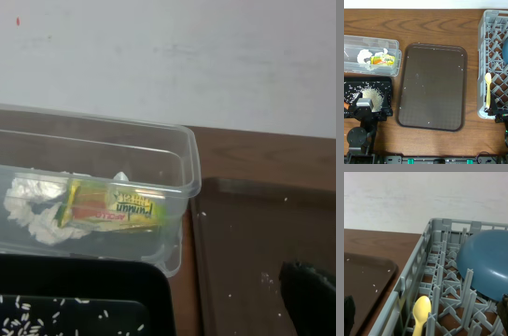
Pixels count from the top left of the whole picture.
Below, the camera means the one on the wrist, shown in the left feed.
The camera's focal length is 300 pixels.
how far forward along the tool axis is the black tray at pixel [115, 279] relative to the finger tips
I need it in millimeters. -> Approx. 122 mm.
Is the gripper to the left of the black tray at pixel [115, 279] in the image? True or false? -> False.
